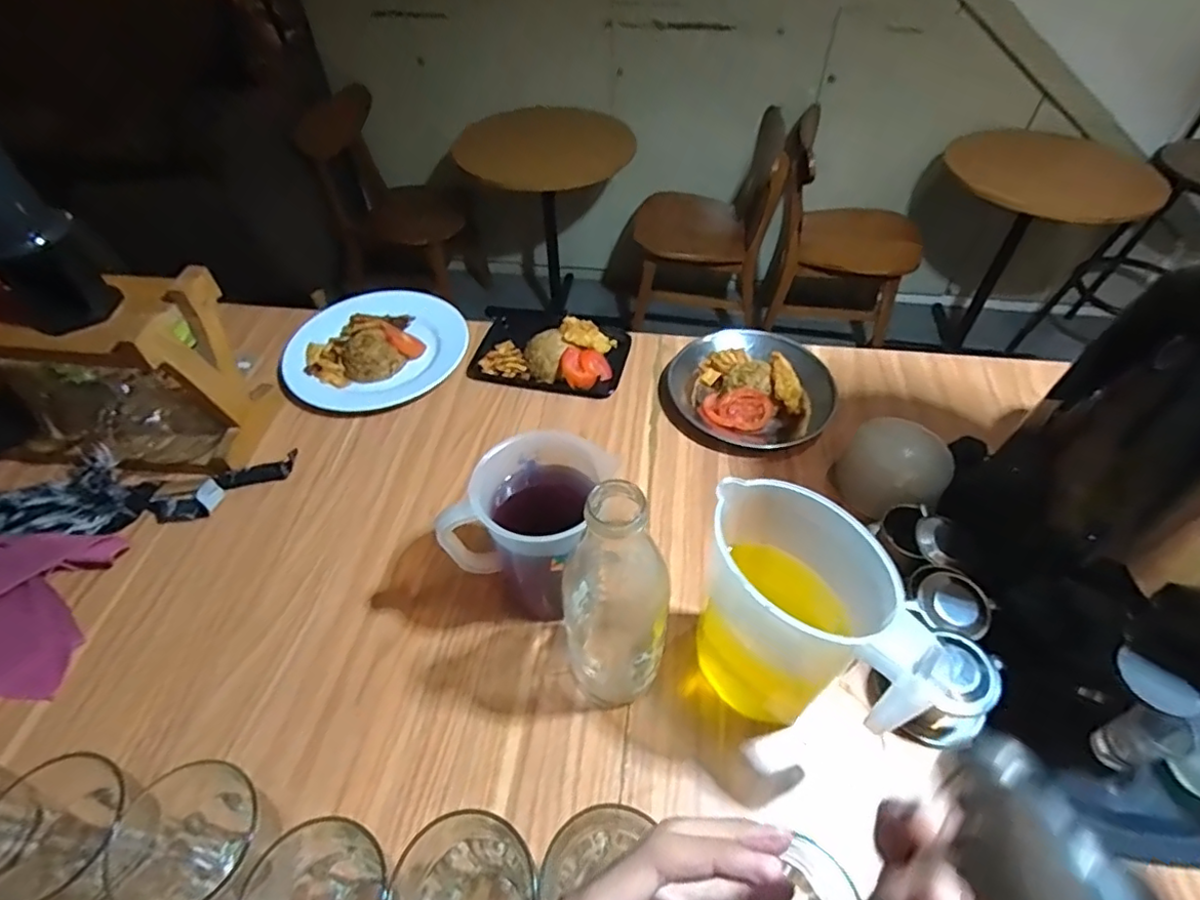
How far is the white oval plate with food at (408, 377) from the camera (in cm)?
86.4
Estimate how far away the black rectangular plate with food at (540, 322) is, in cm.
85.2
